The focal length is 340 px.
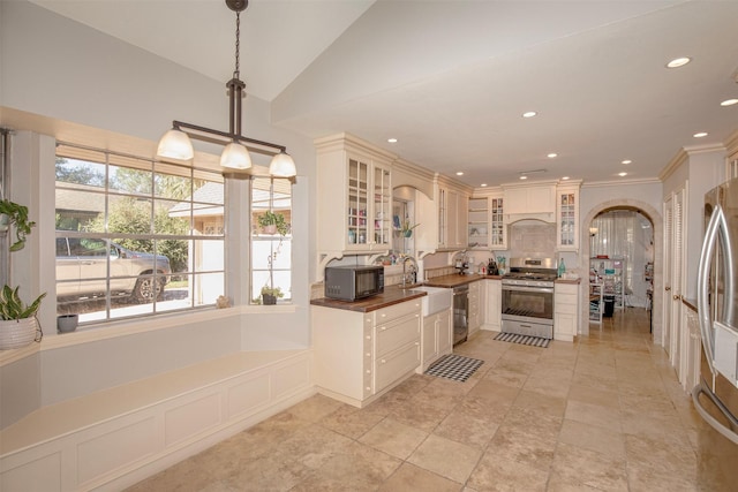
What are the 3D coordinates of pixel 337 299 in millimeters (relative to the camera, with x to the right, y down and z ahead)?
(-324, 543, 3508)

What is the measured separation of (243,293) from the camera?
348 centimetres

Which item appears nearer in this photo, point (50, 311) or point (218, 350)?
point (50, 311)

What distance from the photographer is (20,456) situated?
1.81 m

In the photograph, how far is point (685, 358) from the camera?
3656 mm

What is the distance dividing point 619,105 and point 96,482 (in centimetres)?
435

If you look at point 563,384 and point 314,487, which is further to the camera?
point 563,384

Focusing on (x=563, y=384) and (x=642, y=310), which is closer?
(x=563, y=384)

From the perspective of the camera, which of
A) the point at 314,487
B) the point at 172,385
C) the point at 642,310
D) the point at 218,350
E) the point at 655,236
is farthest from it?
the point at 642,310

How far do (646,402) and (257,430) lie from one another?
3.69 m

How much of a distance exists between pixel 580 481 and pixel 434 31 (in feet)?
10.0

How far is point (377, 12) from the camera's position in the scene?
8.07ft

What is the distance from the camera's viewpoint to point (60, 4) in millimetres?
1964

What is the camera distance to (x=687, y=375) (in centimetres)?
351

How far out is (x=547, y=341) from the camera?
5438 millimetres

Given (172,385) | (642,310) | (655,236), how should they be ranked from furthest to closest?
(642,310)
(655,236)
(172,385)

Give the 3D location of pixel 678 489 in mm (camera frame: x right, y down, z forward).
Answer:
(1981, 1557, 2193)

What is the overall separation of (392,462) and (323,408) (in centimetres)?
99

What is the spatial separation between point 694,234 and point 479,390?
9.39 ft

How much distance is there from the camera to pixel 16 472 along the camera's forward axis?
179 centimetres

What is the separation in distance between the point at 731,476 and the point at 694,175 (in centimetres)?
341

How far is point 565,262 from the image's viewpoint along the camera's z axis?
20.3 feet

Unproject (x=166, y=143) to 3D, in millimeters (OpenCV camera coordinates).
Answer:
(-941, -477, 1594)
